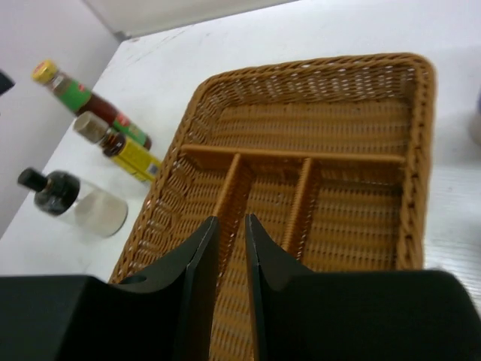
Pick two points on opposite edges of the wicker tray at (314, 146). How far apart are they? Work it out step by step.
True span ≈ 29.3 cm
Opposite edges: (147, 196), (424, 213)
Apparent span = √((424 − 147)² + (213 − 196)²) = 278 px
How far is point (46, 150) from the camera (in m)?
0.70
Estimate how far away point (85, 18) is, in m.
0.75
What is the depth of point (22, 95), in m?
0.65
